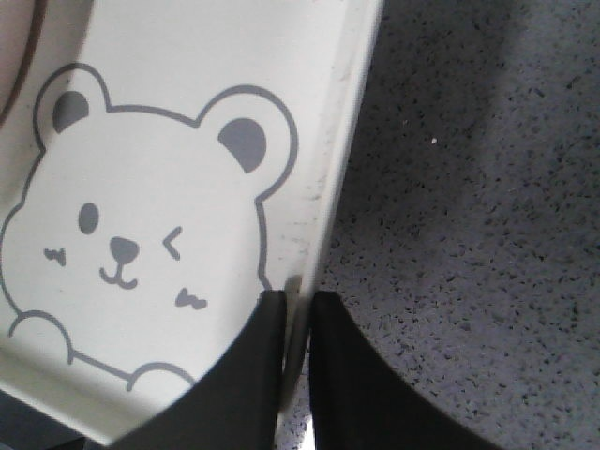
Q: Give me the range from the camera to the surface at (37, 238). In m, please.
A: About 0.185 m
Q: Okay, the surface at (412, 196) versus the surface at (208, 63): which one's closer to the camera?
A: The surface at (208, 63)
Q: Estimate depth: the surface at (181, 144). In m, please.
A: About 0.165 m
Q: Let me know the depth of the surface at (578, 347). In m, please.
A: About 0.178 m
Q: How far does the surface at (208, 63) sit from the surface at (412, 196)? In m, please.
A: About 0.105 m
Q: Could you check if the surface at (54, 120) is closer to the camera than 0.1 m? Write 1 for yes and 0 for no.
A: 0
